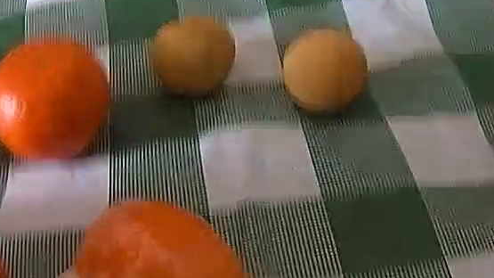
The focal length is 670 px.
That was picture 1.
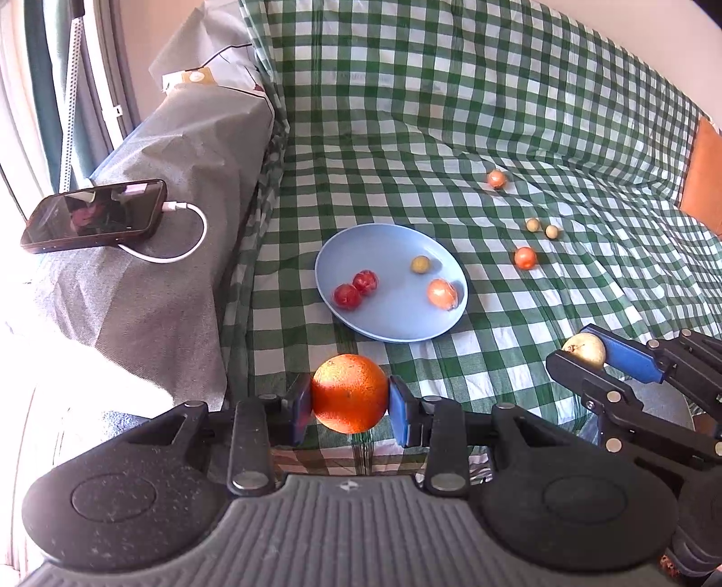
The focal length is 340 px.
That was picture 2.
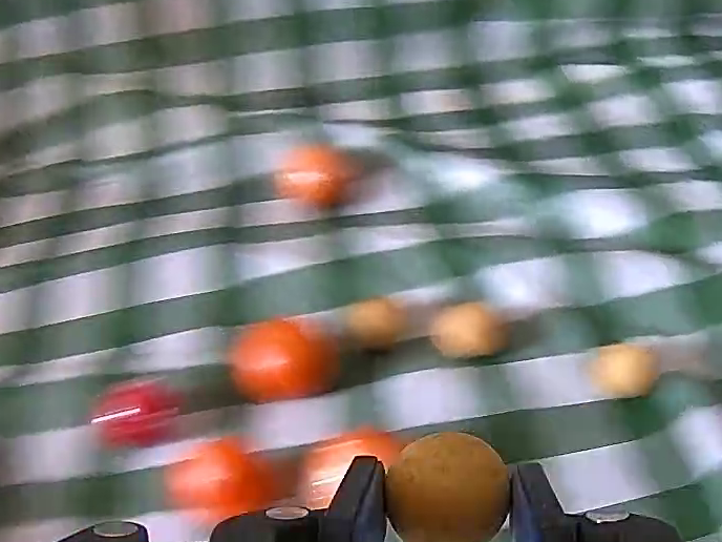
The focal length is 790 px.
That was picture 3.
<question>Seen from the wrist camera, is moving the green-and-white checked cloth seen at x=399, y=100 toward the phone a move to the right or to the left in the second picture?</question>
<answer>left</answer>
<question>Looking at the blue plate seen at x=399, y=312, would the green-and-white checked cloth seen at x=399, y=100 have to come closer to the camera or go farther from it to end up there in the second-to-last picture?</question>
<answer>closer</answer>
